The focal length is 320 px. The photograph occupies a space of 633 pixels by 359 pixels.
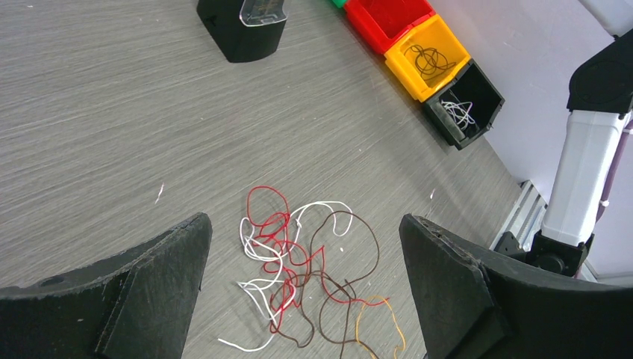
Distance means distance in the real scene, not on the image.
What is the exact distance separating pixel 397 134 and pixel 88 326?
1.894 ft

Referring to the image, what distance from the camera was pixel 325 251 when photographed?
43.2 centimetres

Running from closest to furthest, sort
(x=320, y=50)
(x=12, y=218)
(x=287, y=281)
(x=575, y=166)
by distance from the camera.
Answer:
(x=12, y=218)
(x=287, y=281)
(x=575, y=166)
(x=320, y=50)

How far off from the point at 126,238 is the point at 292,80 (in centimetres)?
32.9

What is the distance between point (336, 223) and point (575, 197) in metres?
0.338

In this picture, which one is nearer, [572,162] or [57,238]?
[57,238]

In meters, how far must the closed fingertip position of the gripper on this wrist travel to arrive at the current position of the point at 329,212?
0.312

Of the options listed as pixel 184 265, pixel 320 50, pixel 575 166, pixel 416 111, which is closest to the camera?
pixel 184 265

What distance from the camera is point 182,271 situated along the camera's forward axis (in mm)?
114

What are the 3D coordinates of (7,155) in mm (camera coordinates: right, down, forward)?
(-291, -23, 301)

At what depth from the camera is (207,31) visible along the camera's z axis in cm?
46.8

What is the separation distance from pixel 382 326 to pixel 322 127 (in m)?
0.301

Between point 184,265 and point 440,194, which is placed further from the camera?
point 440,194

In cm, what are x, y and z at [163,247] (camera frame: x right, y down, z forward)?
(-4.7, 2.1, 9.9)

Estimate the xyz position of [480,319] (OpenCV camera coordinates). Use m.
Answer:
(0.042, 0.036, 0.082)

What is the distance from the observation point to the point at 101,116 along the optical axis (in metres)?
0.355

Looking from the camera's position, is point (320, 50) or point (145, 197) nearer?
point (145, 197)

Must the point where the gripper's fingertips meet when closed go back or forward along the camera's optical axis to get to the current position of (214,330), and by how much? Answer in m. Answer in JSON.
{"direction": "forward", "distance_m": 0.184}

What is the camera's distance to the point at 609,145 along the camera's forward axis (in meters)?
0.408

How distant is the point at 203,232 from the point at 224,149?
0.960 ft

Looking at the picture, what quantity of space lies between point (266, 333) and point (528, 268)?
1.082ft

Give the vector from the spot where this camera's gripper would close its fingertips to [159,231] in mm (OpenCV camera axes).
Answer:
(-164, 36, 192)

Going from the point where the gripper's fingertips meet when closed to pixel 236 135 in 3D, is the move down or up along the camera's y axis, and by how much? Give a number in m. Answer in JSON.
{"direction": "up", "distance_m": 0.077}

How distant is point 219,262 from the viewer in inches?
14.17

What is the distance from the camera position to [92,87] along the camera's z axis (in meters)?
0.361

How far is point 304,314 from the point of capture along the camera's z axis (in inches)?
15.13

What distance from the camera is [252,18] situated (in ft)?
1.402
